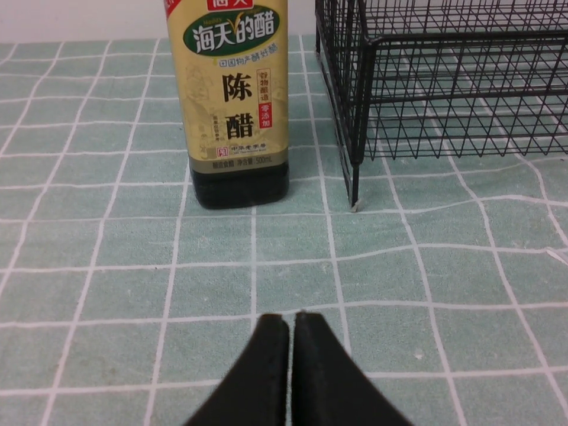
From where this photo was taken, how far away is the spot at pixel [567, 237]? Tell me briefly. The range from the camera to the spot at pixel [567, 237] is 33.9 cm.
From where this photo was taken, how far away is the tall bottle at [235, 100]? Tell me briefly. The range from the camera to the tall bottle at [235, 100] is 31.5 cm.
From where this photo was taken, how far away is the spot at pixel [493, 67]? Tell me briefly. The range from the camera to the spot at pixel [493, 67] is 55.6 cm.
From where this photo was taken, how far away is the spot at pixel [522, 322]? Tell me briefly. The range from the camera to the spot at pixel [522, 322] is 28.7 cm.
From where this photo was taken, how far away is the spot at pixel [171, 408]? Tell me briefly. The range from the camera to the spot at pixel [171, 408] is 24.7 cm.
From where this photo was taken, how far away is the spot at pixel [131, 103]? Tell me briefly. The range from the camera to the spot at pixel [131, 103] is 46.0 cm.
